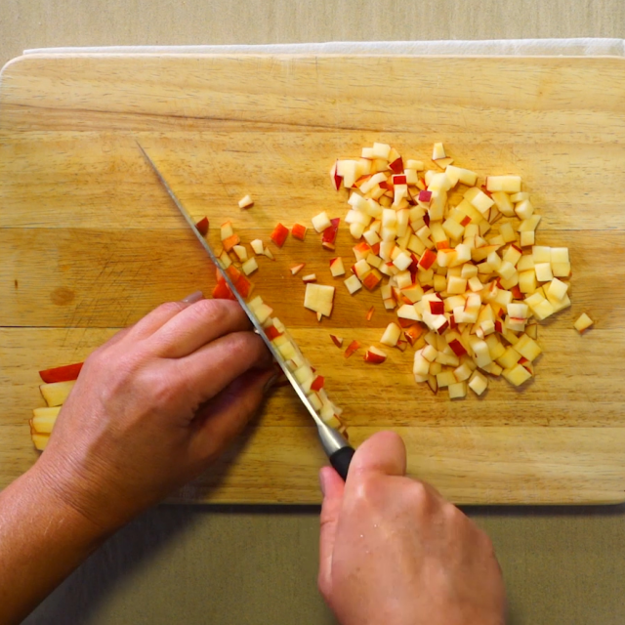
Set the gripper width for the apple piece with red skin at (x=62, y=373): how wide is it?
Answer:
9 millimetres
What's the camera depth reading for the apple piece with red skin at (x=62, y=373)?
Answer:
547 millimetres
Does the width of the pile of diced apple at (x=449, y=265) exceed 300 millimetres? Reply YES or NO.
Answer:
NO
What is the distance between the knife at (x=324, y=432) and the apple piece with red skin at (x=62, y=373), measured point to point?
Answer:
173 millimetres
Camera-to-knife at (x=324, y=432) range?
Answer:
502 millimetres
